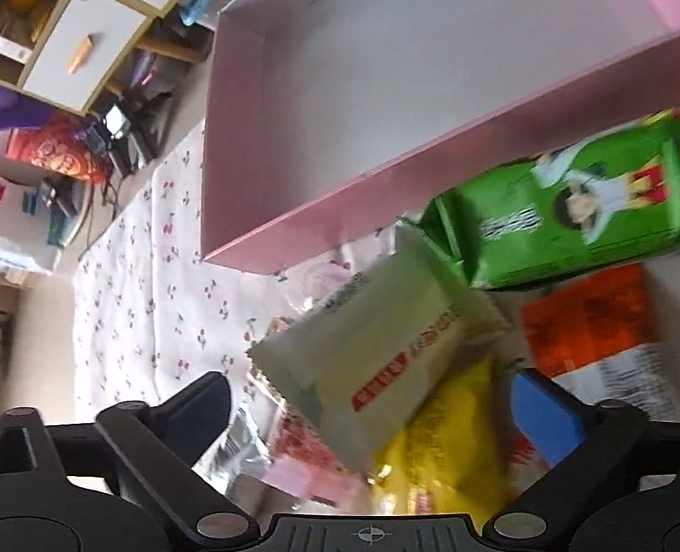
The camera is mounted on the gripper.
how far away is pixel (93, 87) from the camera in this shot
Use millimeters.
1089 millimeters
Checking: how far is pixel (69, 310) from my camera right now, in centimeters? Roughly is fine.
152 centimeters
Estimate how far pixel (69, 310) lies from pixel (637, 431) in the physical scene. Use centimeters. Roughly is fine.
173 centimeters
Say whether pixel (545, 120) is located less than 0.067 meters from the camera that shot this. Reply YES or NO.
NO
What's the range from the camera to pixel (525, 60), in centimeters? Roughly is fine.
20 centimeters
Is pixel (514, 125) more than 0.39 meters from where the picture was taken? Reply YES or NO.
NO
